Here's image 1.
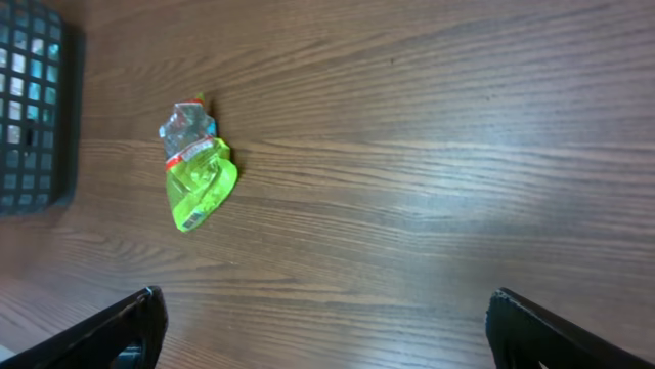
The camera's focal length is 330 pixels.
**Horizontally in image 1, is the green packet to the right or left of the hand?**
left

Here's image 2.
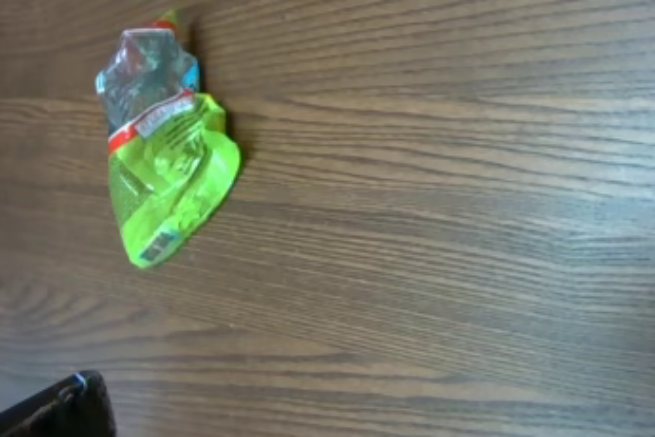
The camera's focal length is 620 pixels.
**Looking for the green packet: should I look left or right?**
left

